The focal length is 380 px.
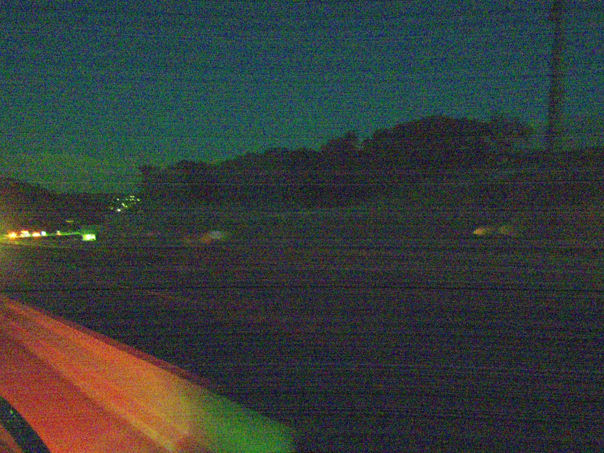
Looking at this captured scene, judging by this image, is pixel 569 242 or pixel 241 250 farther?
pixel 569 242

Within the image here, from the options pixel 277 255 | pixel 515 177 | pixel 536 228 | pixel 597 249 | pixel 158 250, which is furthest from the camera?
pixel 515 177

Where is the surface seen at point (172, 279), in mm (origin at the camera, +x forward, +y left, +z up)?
(12034, 4105, -1654)

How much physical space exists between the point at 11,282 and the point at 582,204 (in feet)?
239

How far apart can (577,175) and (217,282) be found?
75.8 meters

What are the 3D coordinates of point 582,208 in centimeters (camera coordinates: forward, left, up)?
(5954, -4466, 275)

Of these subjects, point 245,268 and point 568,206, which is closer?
point 245,268

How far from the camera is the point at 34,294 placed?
9180 millimetres

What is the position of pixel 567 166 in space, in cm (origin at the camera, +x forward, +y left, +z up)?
(6958, -4942, 1092)

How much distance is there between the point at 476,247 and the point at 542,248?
9.04 m

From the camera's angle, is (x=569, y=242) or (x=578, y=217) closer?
(x=569, y=242)

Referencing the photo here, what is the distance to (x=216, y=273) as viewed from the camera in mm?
13649

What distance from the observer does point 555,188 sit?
66.1 metres

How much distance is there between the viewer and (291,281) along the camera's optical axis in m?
11.0

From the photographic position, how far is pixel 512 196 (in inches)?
2747

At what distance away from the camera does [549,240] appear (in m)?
54.7

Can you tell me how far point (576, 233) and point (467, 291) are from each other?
5729 cm

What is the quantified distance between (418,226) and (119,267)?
2610 inches

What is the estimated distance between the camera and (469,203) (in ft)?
244

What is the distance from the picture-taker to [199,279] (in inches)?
467

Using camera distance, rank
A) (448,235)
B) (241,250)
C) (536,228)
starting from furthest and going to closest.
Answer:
1. (448,235)
2. (536,228)
3. (241,250)

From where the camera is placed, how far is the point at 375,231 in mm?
76668

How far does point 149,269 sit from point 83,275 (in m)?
2.61
